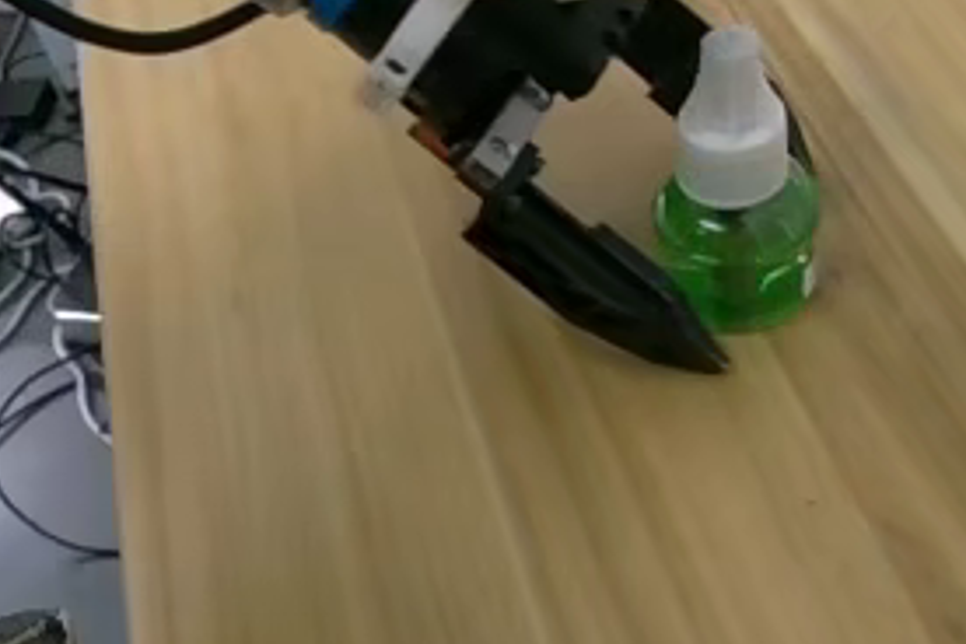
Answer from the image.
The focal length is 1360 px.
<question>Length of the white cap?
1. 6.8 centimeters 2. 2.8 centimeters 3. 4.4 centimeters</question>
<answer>3</answer>
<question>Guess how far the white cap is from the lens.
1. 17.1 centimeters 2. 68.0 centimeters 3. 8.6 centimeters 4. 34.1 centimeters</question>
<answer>4</answer>
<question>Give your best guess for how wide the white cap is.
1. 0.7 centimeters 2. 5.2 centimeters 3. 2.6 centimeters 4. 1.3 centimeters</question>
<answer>3</answer>
